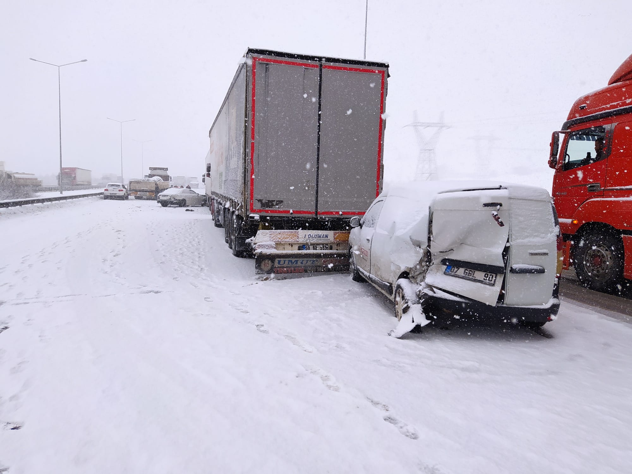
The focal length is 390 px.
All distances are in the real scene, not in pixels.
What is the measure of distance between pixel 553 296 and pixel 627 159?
13.5ft

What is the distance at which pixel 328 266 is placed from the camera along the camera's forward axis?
26.1 ft

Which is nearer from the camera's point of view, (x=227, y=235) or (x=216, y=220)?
(x=227, y=235)

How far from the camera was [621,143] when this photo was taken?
22.9ft

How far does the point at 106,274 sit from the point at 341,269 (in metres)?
4.69

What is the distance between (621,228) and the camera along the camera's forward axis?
21.6ft

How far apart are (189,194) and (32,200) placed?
10.2 meters

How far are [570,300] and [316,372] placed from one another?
519 cm

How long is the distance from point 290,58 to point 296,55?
0.39 feet

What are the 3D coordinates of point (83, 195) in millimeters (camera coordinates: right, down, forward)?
(-18384, -3316, 30828)

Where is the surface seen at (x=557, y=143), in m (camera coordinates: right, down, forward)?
(5.09, -1.96, 8.21)

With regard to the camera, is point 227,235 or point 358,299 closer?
point 358,299

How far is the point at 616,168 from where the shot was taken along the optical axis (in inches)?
275

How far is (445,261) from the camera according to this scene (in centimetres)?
461

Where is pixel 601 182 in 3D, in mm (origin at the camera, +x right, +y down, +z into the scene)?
(5304, -1019, 7230)

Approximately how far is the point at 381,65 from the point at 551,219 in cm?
469

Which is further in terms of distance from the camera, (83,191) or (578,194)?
(83,191)

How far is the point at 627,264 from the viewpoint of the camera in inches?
258

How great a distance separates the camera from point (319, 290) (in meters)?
6.83

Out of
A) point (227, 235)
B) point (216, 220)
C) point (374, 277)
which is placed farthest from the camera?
point (216, 220)

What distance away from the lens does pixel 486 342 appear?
4621 mm

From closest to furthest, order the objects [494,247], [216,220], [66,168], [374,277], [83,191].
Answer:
[494,247] < [374,277] < [216,220] < [83,191] < [66,168]

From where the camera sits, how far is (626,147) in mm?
6875
